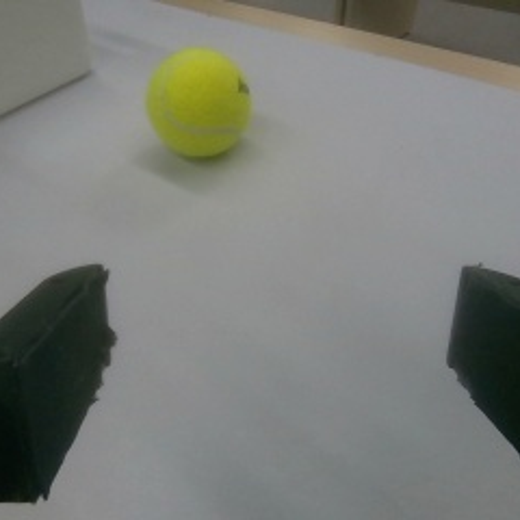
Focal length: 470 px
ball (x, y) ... [200, 102]
